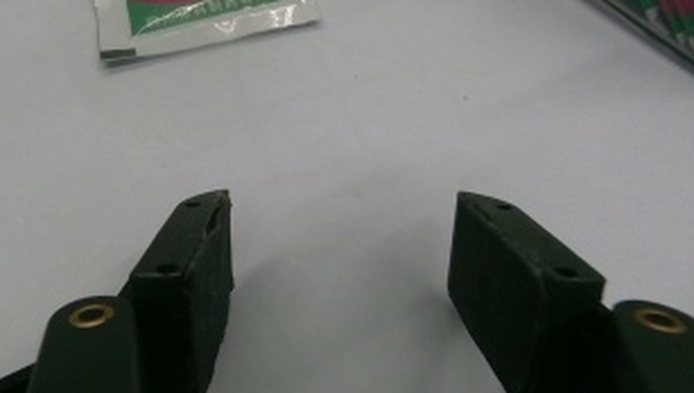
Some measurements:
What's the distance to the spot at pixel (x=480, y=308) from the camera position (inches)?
I'd estimate 3.4 inches.

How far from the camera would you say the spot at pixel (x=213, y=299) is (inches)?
Close to 3.2 inches.

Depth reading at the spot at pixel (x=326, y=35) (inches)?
It's 6.3 inches away.

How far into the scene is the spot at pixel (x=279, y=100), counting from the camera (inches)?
That's 5.6 inches.

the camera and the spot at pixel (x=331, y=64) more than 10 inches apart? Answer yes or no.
no

